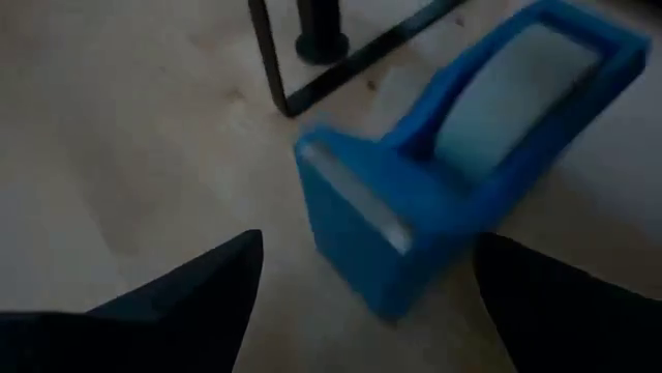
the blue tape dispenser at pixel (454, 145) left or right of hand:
right
